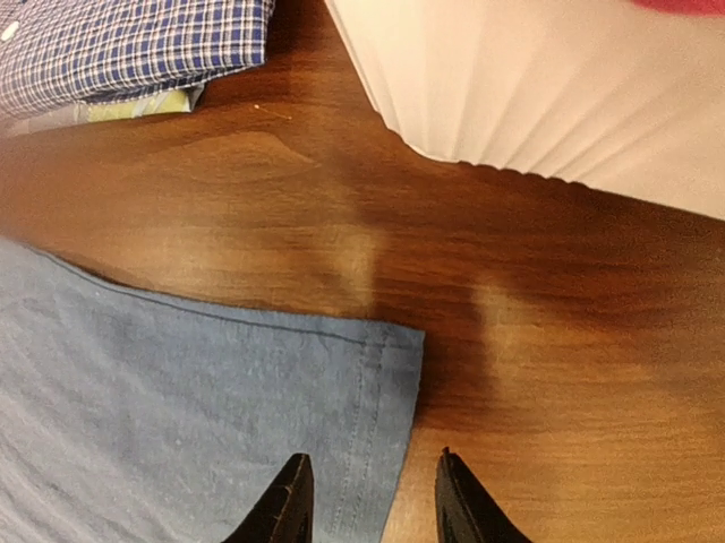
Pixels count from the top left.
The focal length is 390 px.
fingertips to the cloth at pixel (154, 410): 104 millimeters
